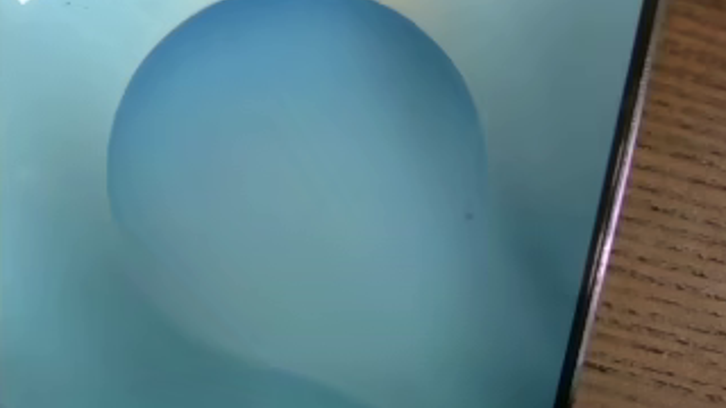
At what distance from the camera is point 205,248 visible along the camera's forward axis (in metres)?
0.083

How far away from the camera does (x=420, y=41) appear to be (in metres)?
0.081

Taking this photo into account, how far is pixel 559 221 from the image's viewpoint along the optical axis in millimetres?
91

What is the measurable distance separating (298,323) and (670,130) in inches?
1.95

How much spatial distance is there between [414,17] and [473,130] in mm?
15

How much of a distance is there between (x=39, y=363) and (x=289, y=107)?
0.044m

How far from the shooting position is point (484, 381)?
0.095 metres

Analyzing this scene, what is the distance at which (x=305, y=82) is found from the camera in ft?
0.265

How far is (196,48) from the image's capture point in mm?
78

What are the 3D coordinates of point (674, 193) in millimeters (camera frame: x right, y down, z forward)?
(37, -1, 94)

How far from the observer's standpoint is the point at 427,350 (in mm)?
92

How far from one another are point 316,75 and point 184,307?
31 millimetres

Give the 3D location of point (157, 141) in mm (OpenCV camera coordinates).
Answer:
(-23, -7, 80)

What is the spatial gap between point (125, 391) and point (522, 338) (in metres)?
0.049

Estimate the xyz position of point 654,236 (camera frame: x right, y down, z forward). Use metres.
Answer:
(0.035, 0.004, 0.095)

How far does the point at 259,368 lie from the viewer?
0.291 feet

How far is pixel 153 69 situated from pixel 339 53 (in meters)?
0.020

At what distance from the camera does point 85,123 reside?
0.256 feet
